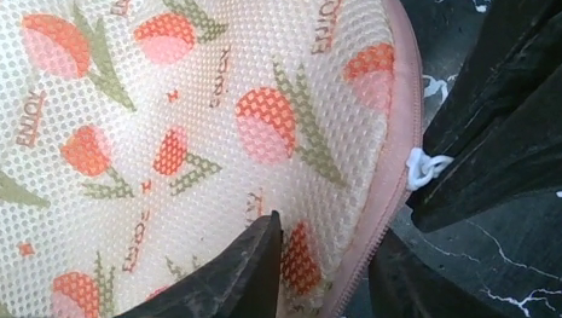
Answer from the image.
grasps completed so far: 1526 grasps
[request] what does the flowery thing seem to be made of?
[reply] mesh fabric
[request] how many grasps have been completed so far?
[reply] 1526 grasps have been completed so far.
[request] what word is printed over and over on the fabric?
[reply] enjoy
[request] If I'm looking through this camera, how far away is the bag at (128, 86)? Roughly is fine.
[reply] 21cm.
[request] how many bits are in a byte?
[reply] eight
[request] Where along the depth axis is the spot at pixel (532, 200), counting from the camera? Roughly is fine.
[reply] 26cm.
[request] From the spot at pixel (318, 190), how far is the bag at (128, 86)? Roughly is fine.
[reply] 11cm.
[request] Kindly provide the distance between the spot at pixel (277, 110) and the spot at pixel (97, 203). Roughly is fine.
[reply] 9cm.
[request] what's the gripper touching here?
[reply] a zippered mesh bag
